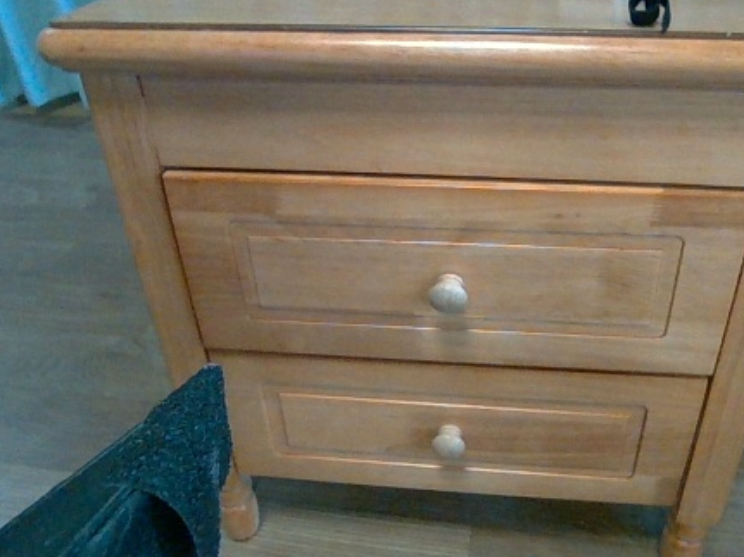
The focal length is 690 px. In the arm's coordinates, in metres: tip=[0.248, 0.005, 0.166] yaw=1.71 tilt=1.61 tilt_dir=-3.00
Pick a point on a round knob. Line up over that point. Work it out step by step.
Round knob: pixel (447, 295)
Where the gripper would land: below the picture
Error right in the picture ≈ -0.008 m
Error up in the picture ≈ 0.297 m
Picture right, in the arm's axes = (cos(yaw), sin(yaw)) = (cos(1.71), sin(1.71)) = (-0.139, 0.990)
Picture up, in the arm's axes = (-sin(yaw), cos(yaw)) = (-0.990, -0.139)
Move = error right · picture right + error up · picture up = -0.008 · (-0.139, 0.990) + 0.297 · (-0.990, -0.139) = (-0.293, -0.049) m
Goal = tip + move = (0.248, 0.005) + (-0.293, -0.049) = (-0.045, -0.044) m
Length of the move = √((-0.293)² + (-0.049)²) = 0.297 m
Lined up before the move (within 0.02 m)? 0.297 ≥ 0.02, so no
